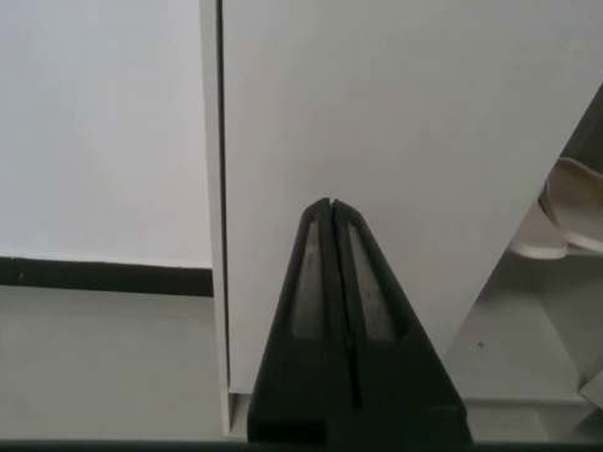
1. Length of the straight line joining the surface at 529,84 and the surface at 190,212? I need it in metres.
0.490 metres
2. Is the distance from the camera to the surface at 529,84 greater than the distance to the surface at 147,399?
No
3. I need to know which is nearer the camera, the surface at 441,171 or the surface at 336,80.
The surface at 336,80
